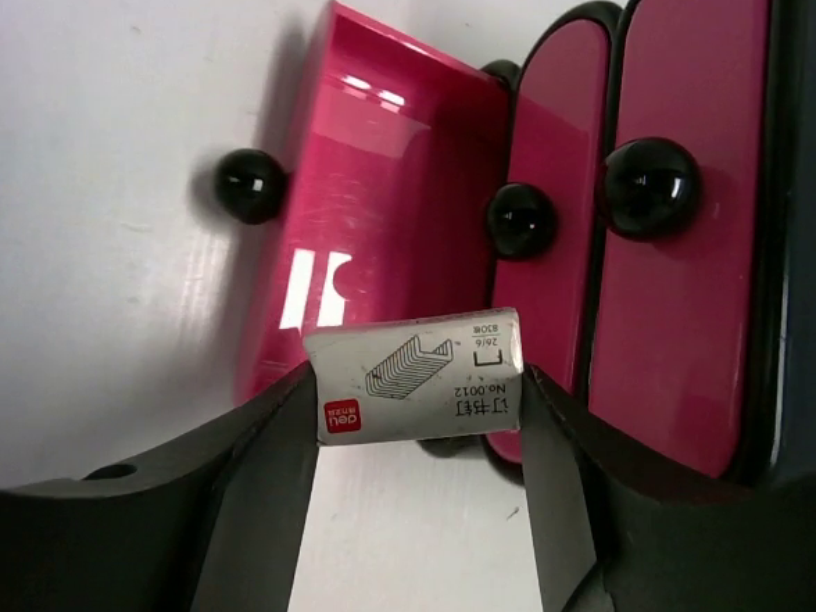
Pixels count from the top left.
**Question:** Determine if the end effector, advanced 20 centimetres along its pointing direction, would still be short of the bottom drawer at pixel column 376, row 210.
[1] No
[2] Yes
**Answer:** 1

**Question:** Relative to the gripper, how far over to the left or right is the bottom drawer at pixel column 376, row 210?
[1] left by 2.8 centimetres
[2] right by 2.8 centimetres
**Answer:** 1

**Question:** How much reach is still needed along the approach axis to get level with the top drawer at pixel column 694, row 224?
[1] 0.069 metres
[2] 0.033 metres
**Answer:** 2

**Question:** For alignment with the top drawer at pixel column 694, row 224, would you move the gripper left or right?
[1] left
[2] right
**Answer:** 2

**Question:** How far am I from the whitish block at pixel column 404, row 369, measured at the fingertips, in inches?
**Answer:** 0.6 inches

